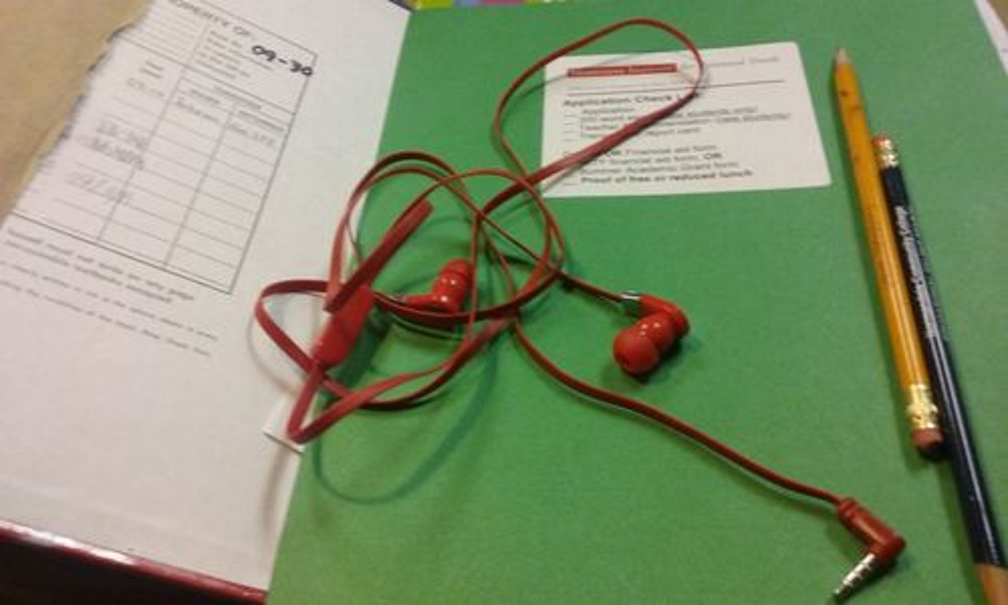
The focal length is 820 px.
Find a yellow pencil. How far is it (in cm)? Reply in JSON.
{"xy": [886, 263], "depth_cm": 27.9}
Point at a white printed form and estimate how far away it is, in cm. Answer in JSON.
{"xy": [694, 138], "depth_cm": 33.0}
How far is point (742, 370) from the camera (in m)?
0.271
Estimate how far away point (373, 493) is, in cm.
26.4
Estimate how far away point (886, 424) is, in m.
0.255
